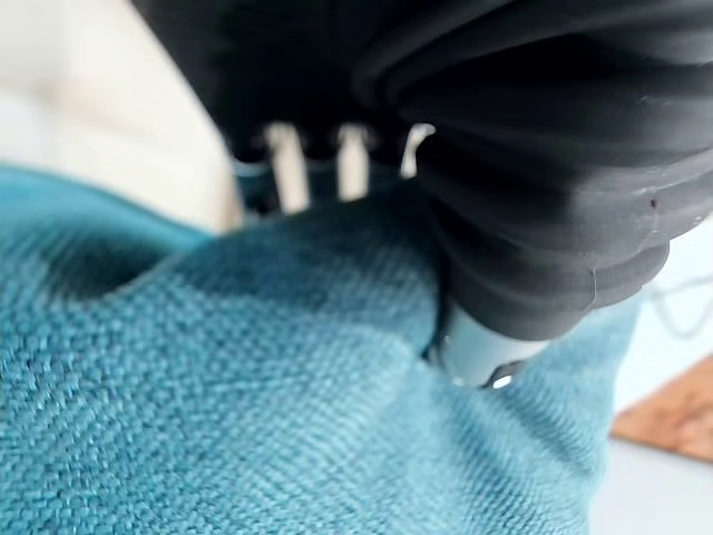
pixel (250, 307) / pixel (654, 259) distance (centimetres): 8.2
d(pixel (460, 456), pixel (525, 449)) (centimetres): 2.1
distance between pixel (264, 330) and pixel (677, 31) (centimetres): 7.4
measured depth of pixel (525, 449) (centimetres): 10.1
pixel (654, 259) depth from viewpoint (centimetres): 7.0
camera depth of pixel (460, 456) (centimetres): 9.5
